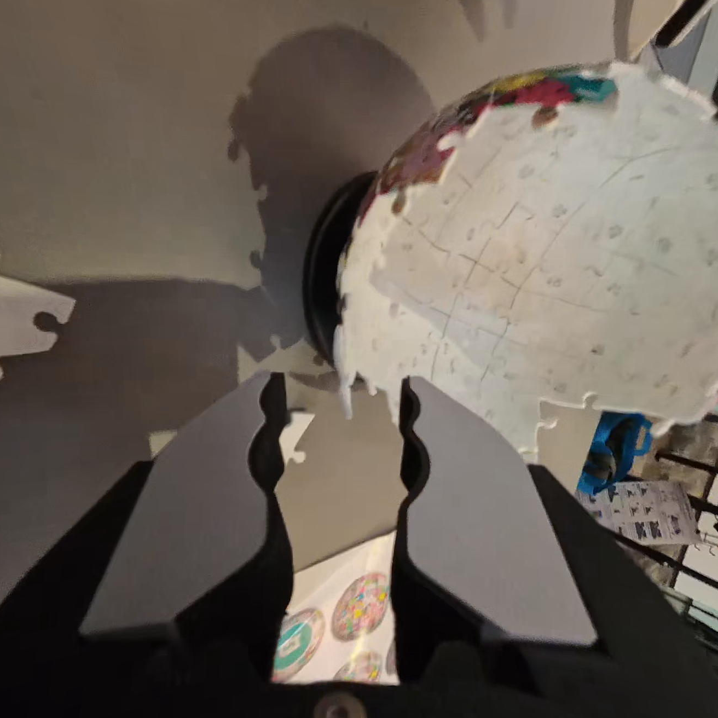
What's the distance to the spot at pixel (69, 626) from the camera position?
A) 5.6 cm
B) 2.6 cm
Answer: A
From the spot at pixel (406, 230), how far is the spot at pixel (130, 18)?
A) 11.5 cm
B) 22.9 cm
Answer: A
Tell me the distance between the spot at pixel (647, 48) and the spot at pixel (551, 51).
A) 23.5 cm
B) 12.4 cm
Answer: B
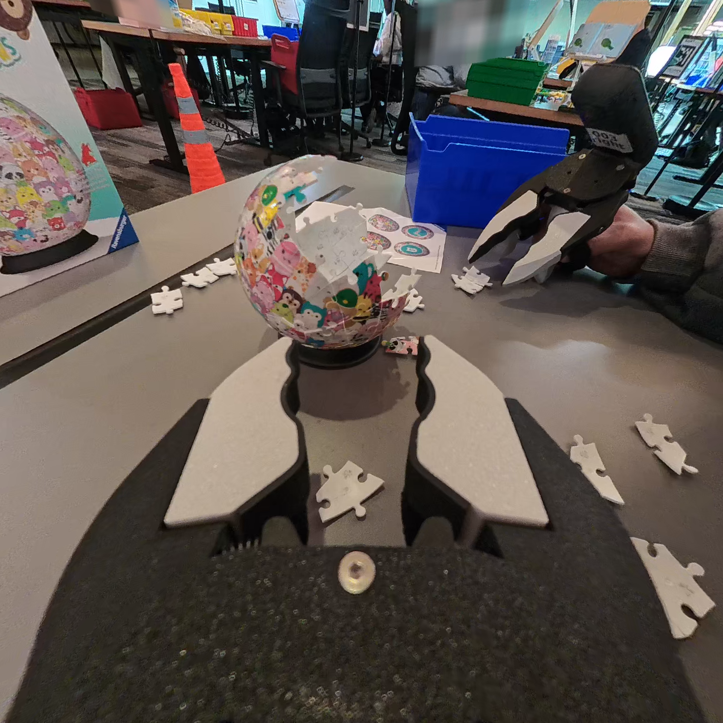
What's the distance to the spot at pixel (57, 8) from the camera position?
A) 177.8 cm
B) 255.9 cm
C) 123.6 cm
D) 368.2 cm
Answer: B
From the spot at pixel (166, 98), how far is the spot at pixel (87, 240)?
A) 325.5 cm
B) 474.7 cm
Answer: B
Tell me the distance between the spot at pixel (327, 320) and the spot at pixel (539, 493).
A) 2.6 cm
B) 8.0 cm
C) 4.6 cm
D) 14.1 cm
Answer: D
